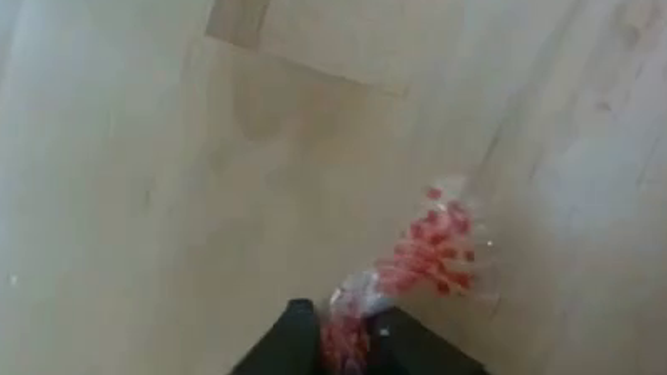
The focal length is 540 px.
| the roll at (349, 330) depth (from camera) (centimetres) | 10.2 |
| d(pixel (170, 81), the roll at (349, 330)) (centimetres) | 6.2 |
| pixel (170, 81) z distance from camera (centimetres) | 11.1 |
